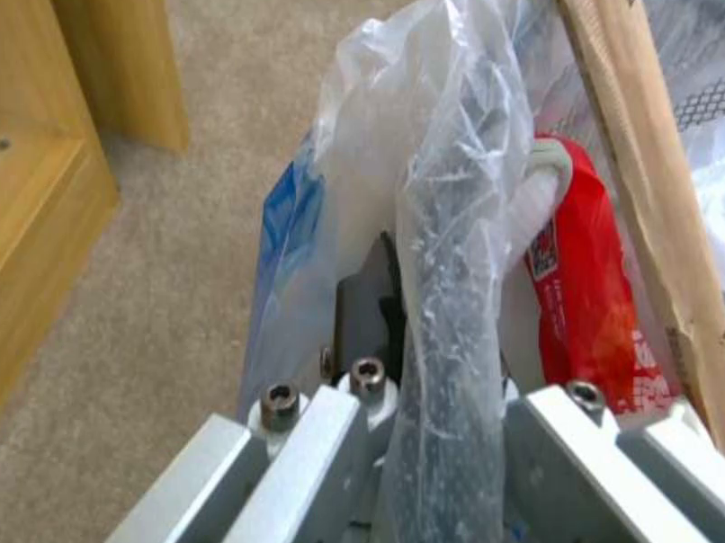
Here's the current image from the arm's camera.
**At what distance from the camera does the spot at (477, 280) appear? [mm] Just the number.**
91

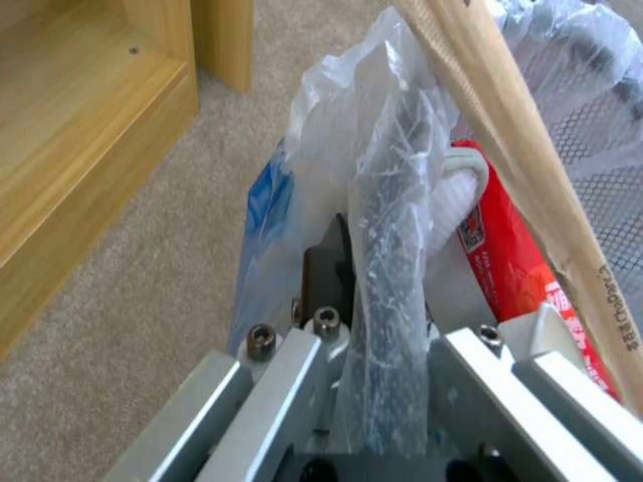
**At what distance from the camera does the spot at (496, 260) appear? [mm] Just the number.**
162

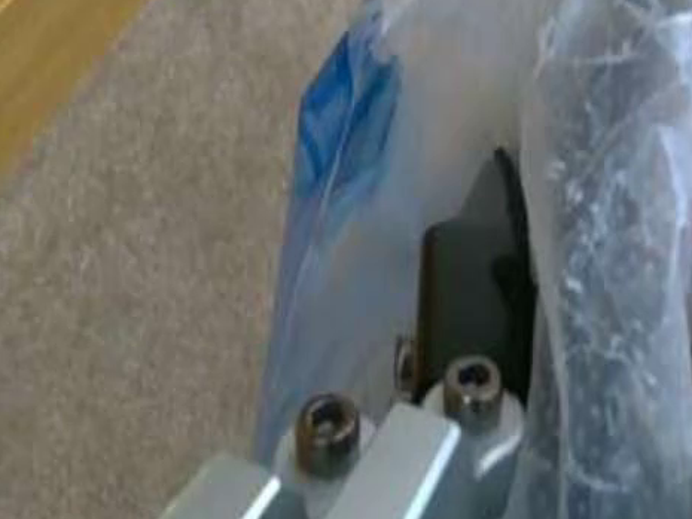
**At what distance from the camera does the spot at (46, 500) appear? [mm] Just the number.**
440

